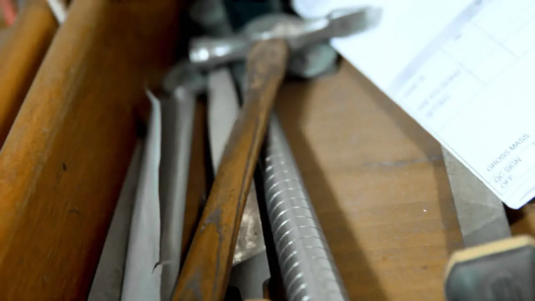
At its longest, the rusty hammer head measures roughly 12.7cm.
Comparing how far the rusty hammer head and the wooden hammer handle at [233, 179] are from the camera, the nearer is the wooden hammer handle.
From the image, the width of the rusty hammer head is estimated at 2.5cm.
